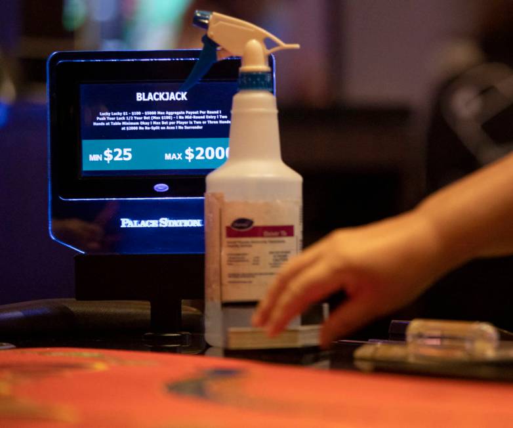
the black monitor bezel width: 20.5 centimeters
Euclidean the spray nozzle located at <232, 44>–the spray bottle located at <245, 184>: 15.8 centimeters
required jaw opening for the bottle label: 7.6 centimeters
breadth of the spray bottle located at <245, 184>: 7.9 centimeters
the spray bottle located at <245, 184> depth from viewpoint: 107.1 centimeters
